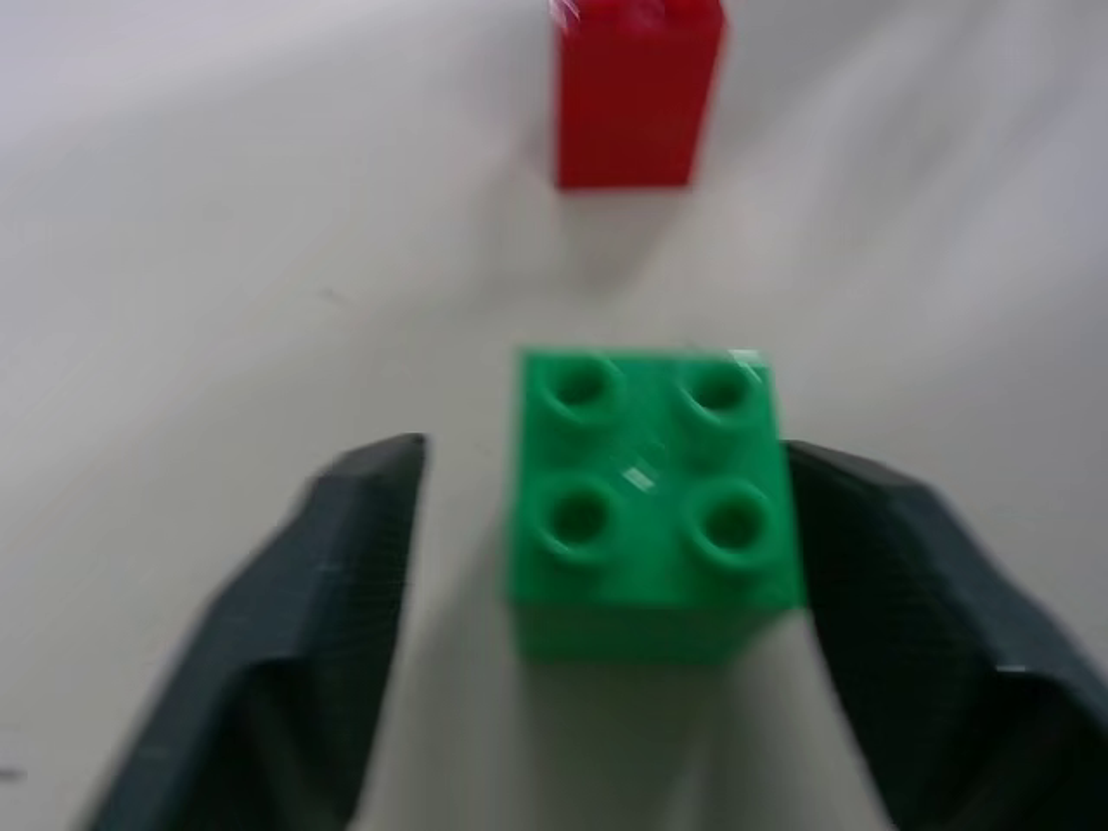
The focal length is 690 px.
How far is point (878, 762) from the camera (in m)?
0.073
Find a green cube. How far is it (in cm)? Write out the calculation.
Pixel: (644, 502)
Opposite edges: (513, 506), (792, 508)
Size in pixels = √((792 - 513)² + (508 - 506)²) = 279 px
Physical size ≈ 3.2 cm
Depth = focal length × physical size / size in pixels = 690 × 3.2 / 279 = 7.9 cm
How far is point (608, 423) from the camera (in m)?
0.083
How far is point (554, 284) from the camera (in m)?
0.139
